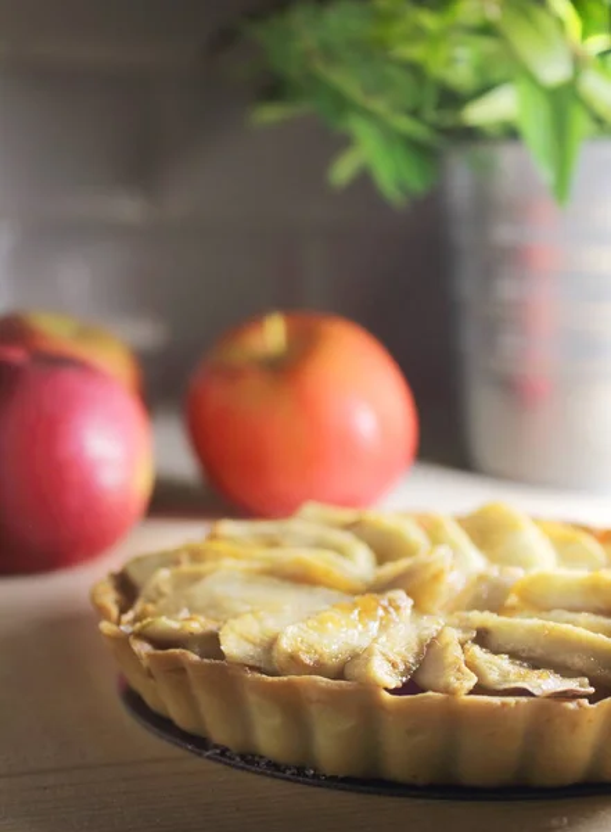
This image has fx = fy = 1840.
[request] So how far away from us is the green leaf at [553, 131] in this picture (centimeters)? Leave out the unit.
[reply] 59.6
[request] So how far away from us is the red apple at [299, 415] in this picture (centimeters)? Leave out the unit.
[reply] 64.3
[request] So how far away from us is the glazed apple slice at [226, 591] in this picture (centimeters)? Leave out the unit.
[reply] 48.7
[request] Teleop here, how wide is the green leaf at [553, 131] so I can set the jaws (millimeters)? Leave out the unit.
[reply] 22
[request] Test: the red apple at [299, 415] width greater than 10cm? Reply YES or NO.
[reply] NO
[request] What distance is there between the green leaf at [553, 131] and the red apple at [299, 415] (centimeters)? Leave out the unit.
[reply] 13.2
